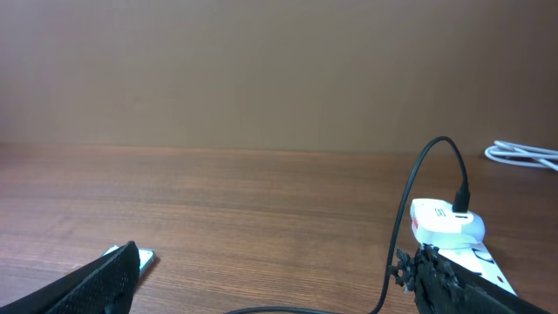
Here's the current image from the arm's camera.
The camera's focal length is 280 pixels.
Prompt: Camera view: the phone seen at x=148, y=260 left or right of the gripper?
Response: left

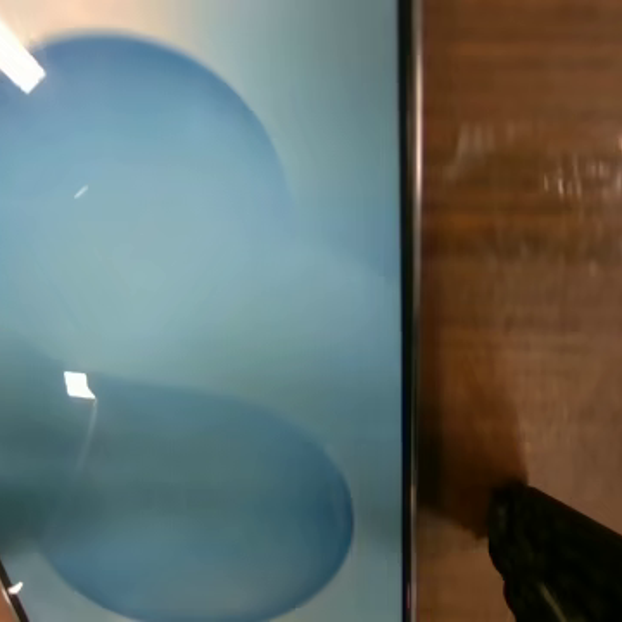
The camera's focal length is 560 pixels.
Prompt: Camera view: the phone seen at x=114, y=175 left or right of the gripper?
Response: left

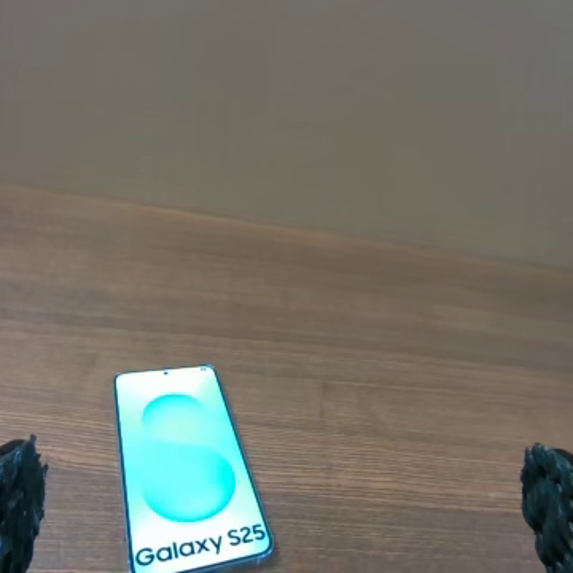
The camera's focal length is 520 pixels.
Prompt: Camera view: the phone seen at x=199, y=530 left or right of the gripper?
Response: left

